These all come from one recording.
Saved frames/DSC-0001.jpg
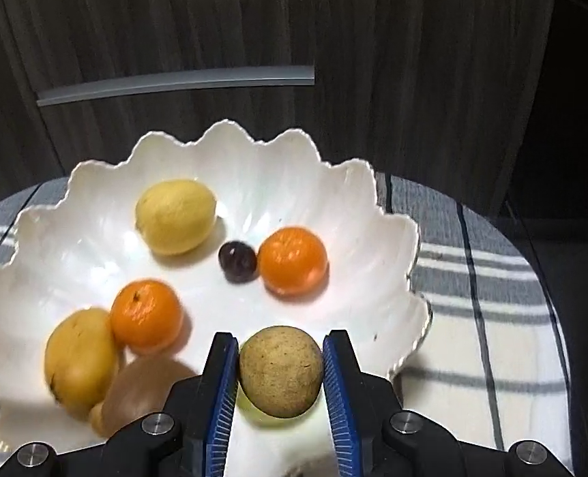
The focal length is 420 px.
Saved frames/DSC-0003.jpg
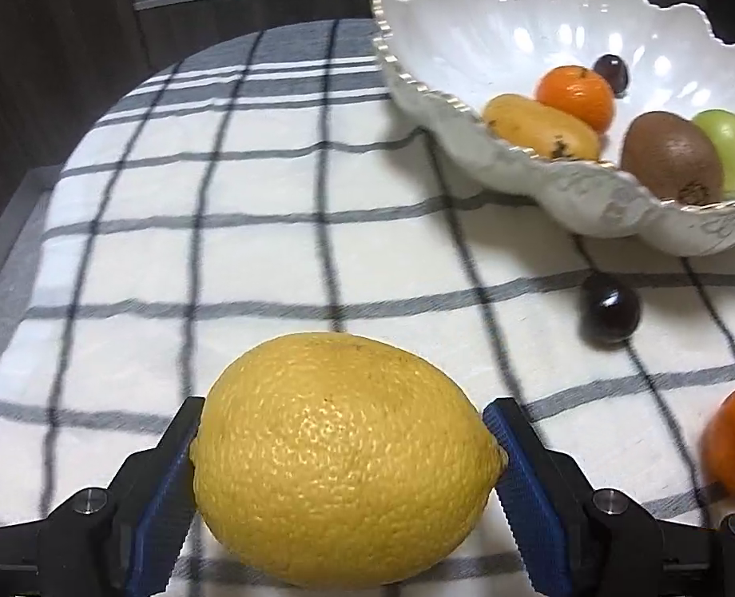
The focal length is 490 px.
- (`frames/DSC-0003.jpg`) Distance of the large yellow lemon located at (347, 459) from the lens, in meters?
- About 0.074 m.
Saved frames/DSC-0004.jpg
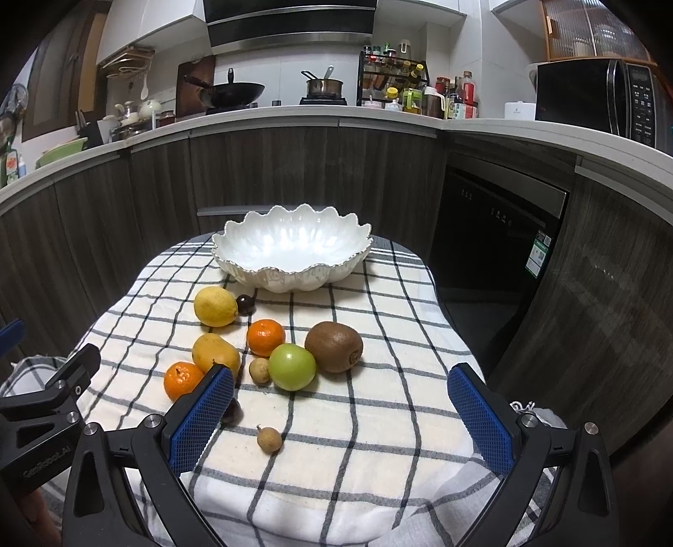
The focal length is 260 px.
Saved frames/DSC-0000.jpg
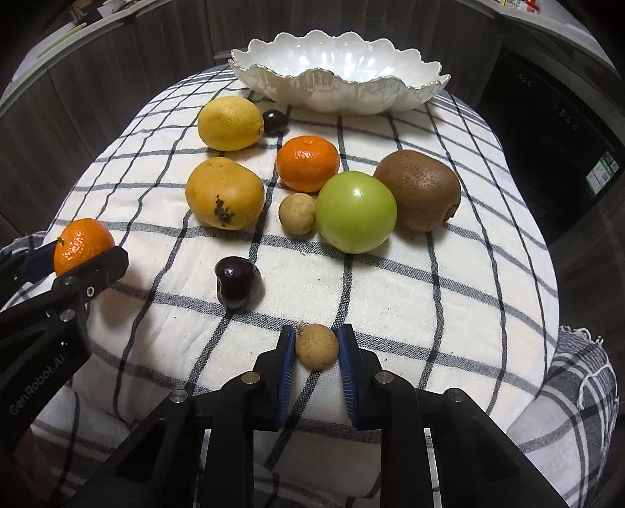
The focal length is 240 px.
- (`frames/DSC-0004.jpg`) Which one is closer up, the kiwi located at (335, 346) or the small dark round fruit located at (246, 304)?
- The kiwi.
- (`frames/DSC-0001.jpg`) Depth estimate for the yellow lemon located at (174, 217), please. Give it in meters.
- About 0.283 m.
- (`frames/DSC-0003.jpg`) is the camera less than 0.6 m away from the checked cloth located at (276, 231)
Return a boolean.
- True
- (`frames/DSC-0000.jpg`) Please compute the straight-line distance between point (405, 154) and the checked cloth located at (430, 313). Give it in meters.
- About 0.106 m.
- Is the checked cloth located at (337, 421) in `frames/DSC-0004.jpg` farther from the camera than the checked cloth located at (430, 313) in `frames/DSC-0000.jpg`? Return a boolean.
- True
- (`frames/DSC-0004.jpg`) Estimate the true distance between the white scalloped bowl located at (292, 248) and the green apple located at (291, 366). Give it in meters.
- About 0.333 m.
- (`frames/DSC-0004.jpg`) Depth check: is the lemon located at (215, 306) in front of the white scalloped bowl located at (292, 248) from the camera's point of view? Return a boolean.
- True
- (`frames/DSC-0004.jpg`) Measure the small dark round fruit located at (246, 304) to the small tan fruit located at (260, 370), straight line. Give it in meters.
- About 0.130 m.
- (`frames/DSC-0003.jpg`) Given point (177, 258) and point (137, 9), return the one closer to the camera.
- Point (177, 258).
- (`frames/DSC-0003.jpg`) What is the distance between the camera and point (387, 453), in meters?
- About 0.075 m.
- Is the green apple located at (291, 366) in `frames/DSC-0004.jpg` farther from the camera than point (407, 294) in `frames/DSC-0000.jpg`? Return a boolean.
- True
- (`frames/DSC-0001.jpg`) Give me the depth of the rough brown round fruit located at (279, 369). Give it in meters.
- About 0.108 m.
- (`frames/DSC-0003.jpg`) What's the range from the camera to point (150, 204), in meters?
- About 0.240 m.
